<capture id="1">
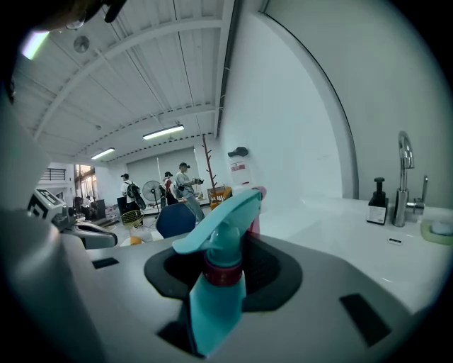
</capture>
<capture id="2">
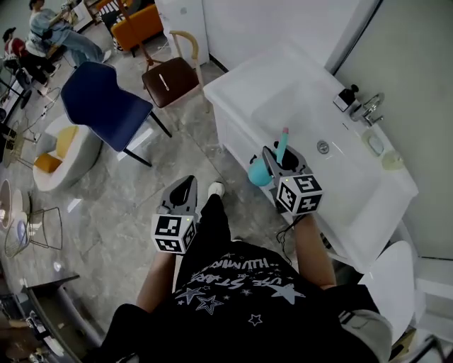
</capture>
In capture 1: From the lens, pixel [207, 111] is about 256 centimetres away.
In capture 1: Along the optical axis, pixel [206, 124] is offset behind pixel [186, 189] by 109 centimetres.
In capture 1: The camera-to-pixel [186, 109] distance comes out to 244 centimetres.
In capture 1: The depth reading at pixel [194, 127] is 357 centimetres.
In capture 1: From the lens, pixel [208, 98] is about 231 centimetres away.
